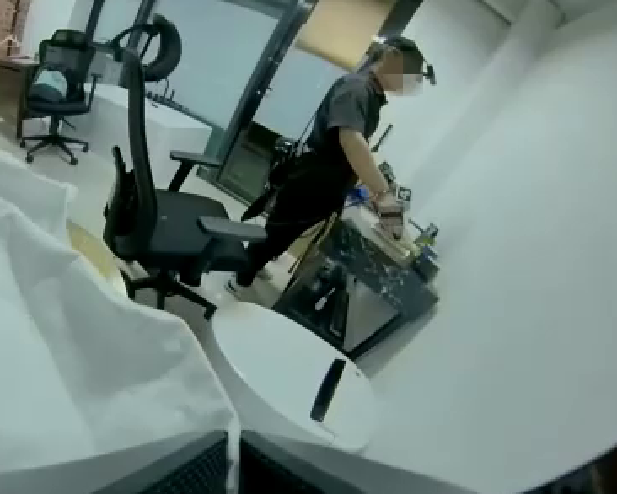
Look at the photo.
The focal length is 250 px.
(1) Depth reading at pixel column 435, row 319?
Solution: Roughly 0.94 meters.
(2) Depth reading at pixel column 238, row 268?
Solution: Roughly 1.00 meters.
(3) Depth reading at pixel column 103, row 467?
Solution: Roughly 0.04 meters.
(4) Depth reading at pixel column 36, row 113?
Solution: Roughly 1.27 meters.
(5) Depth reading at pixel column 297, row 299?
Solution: Roughly 1.28 meters.
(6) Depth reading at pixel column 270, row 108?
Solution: Roughly 2.43 meters.
